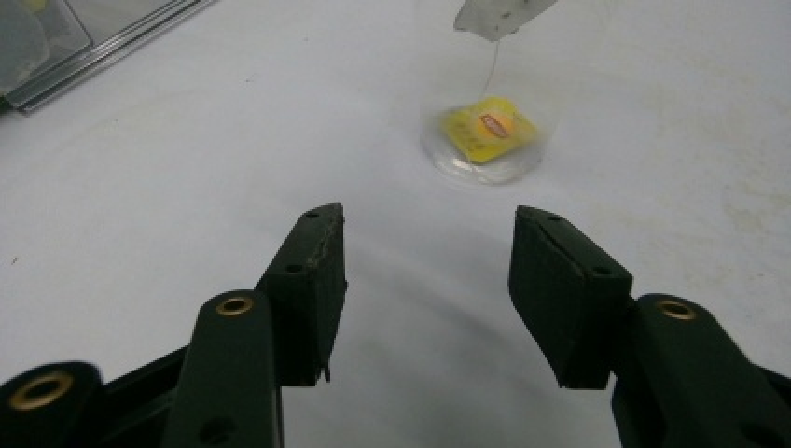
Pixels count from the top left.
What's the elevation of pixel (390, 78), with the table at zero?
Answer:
About 0.0 centimetres.
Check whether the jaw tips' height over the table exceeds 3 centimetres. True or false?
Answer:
False.
